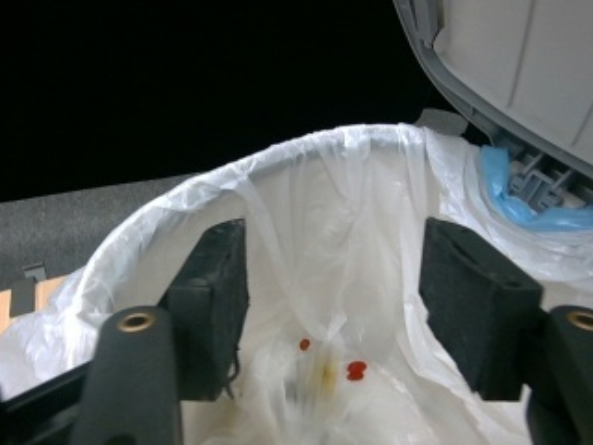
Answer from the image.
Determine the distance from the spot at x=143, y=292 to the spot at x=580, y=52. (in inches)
Roughly 7 in in a straight line.
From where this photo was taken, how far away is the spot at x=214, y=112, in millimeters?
It's about 1060 mm away.
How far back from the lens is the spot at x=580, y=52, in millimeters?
141 mm from the camera.
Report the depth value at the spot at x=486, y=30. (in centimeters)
17 cm from the camera.
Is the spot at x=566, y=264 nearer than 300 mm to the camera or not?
yes
